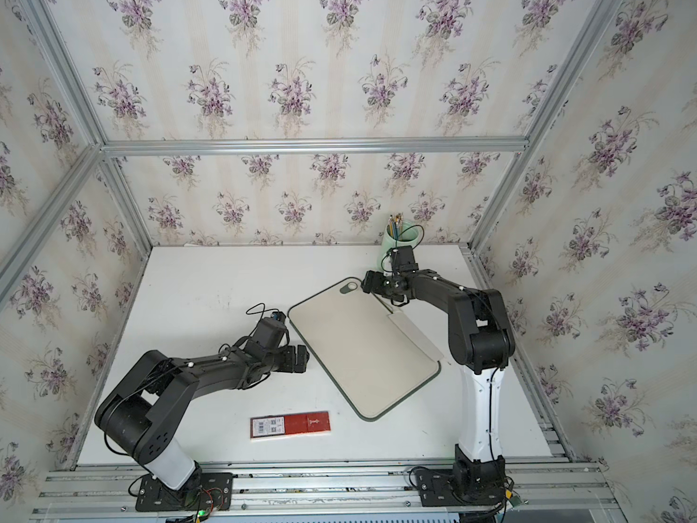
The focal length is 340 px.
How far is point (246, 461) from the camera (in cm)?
79.8
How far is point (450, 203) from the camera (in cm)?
115.8
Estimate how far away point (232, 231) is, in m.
1.221
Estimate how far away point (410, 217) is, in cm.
119.4
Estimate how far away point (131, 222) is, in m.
1.146
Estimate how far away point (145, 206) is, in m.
1.147
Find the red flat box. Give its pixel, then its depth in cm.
(281, 424), 82.4 cm
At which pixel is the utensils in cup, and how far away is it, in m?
(395, 223), 1.049 m
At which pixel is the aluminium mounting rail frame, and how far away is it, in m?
(319, 489), 0.763 m
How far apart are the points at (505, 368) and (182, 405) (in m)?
0.544
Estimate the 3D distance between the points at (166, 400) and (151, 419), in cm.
2.8
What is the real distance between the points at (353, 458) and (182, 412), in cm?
48.7
